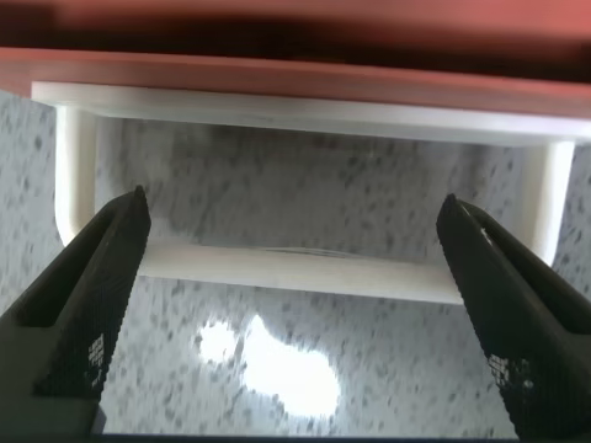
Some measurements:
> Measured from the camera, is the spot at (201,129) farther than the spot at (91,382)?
yes
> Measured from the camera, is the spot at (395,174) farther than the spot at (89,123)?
yes
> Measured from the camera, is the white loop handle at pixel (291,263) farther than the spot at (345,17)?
yes
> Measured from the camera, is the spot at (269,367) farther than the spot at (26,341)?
yes
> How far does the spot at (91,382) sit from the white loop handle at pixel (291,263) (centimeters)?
6.7 cm
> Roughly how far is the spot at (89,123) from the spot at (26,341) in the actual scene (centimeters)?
7.4 cm
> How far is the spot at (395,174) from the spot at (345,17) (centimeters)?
8.8 cm
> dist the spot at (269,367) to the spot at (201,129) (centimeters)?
10.1 cm
